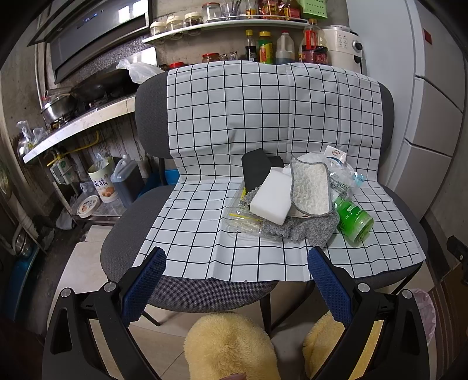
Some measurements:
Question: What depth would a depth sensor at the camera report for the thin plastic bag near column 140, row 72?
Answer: 52.0 cm

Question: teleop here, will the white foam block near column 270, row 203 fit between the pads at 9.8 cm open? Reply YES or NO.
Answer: YES

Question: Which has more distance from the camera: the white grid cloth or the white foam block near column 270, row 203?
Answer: The white grid cloth

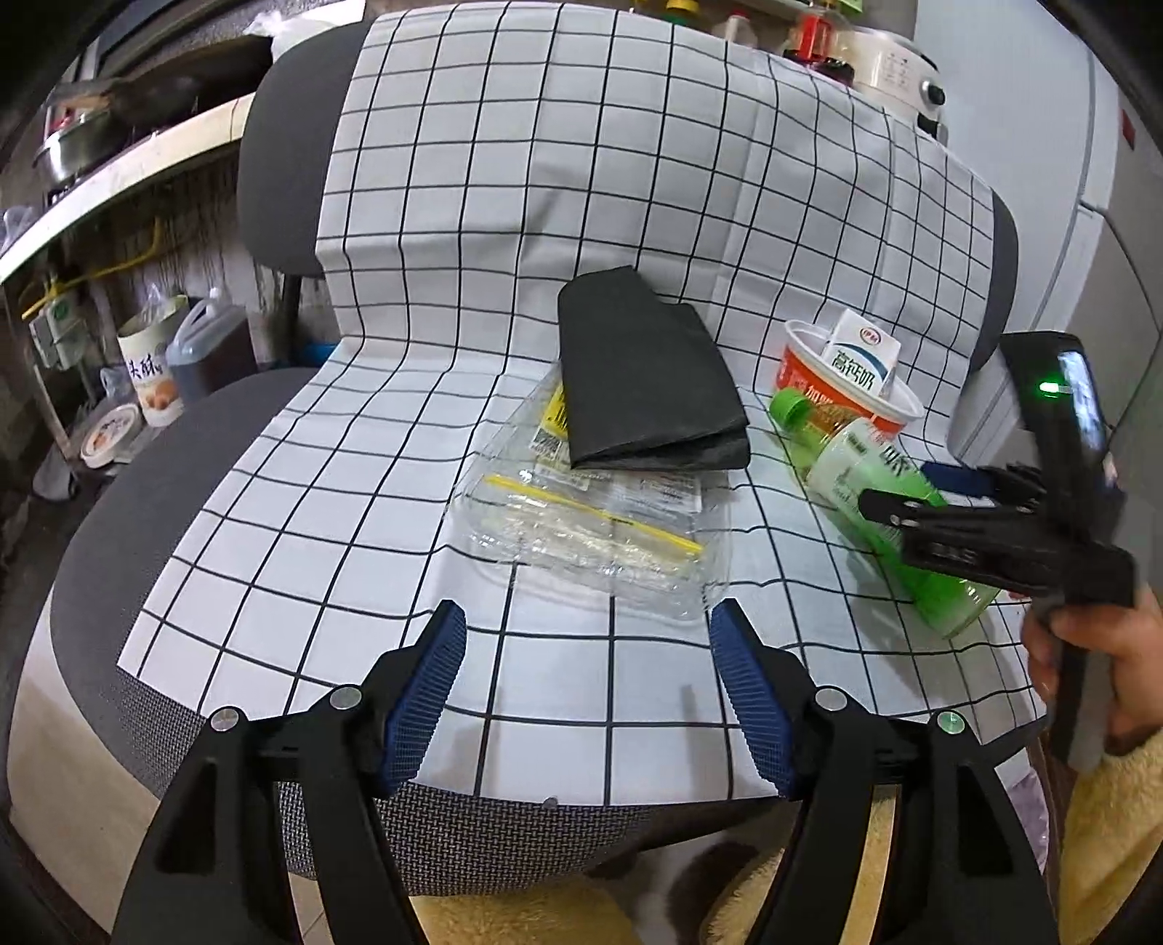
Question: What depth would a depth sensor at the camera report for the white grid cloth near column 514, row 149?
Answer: 25.9 cm

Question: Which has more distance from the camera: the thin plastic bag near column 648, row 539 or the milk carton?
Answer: The milk carton

